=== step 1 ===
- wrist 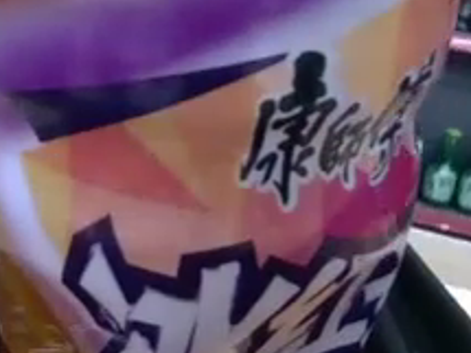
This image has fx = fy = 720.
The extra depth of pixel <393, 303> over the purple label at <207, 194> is 3.1cm.
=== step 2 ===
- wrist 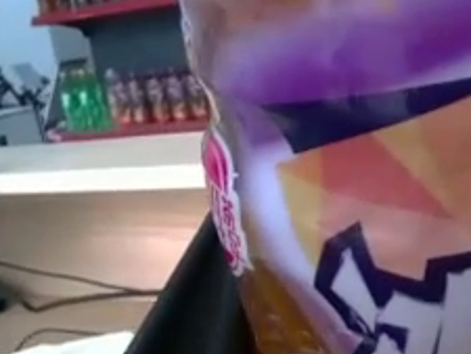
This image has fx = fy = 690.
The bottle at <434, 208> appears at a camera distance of 6.5cm.
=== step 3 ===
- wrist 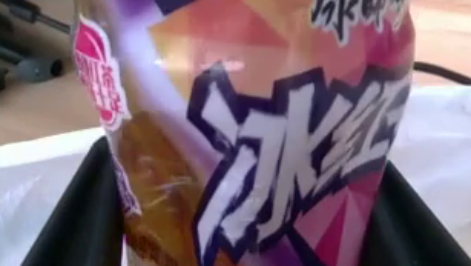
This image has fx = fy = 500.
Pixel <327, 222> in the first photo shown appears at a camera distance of 7.5cm.
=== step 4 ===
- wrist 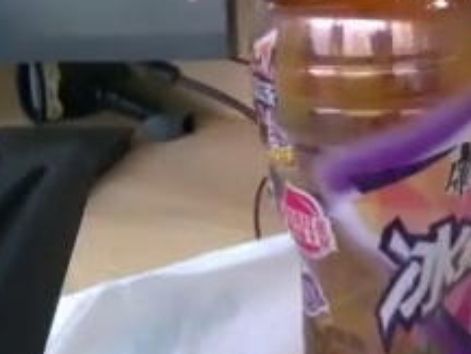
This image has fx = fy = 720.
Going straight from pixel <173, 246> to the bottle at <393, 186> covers 29.7cm.
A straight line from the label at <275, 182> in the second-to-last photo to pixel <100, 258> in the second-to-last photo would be 3.5cm long.
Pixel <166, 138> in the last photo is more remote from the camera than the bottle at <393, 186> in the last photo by 43.2cm.
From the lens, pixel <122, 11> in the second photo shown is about 227.1cm away.
